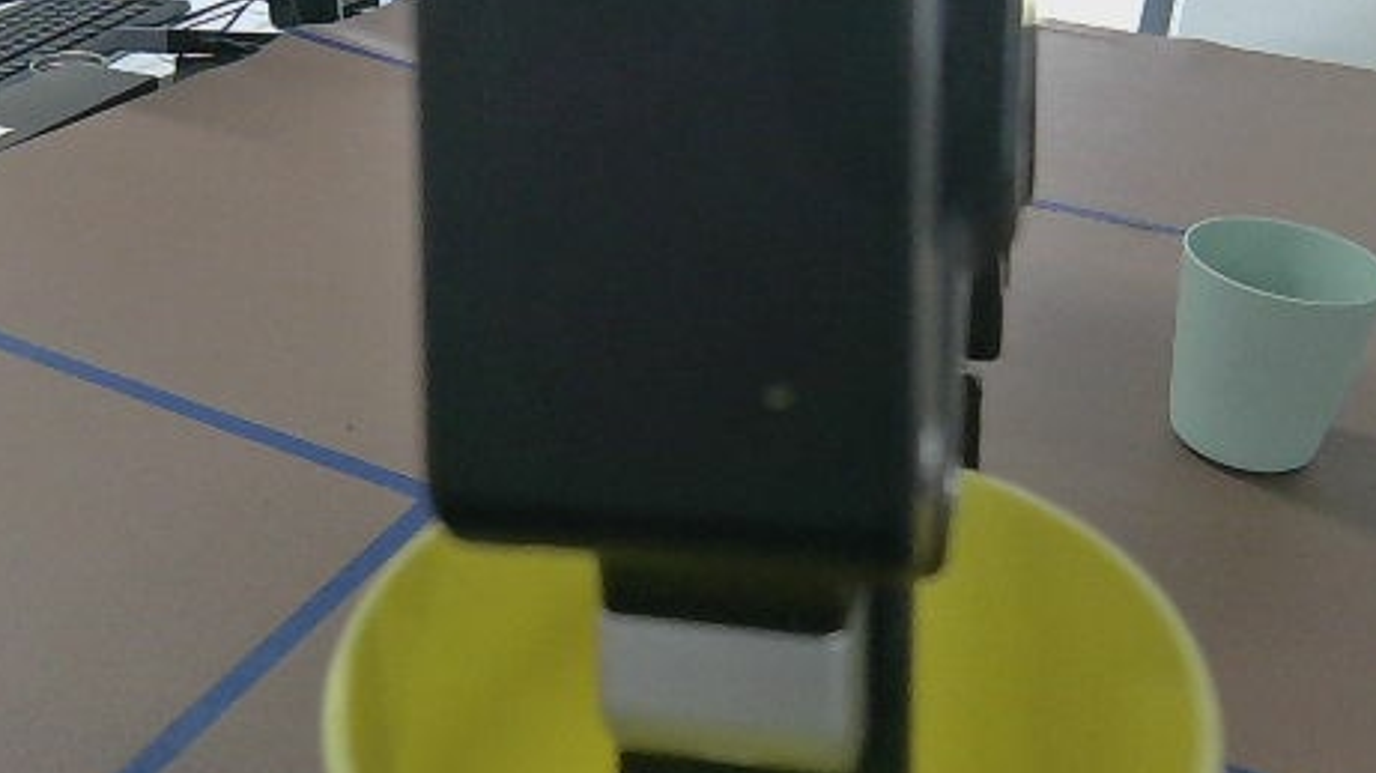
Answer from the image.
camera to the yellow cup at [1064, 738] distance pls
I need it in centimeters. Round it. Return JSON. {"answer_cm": 14}
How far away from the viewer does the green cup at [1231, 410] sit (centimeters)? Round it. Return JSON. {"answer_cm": 54}
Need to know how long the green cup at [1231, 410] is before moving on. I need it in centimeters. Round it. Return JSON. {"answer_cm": 10}
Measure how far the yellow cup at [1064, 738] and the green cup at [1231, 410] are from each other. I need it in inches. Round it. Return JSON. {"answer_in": 17}
